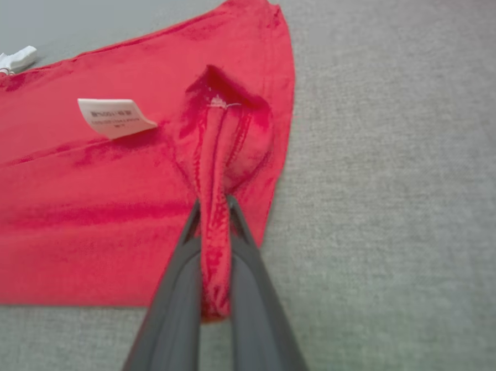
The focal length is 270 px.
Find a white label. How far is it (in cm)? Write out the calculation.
Location: (113, 117)
Endpoints: (84, 118), (149, 120)
Span in the image = √((149 − 84)² + (120 − 118)²) = 65 px
Actual span ≈ 3.3 cm
Distance from the camera = focal length × actual span ÷ span in the image = 270 × 3.3 ÷ 65 = 13.7 cm
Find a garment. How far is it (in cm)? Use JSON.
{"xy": [32, 202], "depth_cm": 14.5}
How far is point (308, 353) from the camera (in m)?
0.085
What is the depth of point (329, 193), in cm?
10.9
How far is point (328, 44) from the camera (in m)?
0.162
